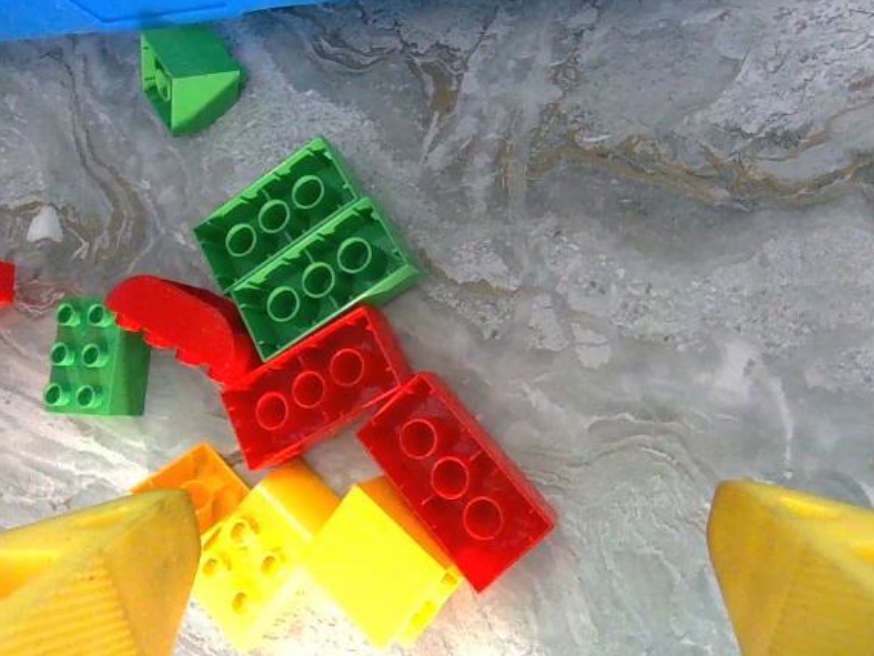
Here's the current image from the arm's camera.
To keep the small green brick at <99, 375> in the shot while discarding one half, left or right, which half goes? right
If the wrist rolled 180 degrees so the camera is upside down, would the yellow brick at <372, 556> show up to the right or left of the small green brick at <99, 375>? left
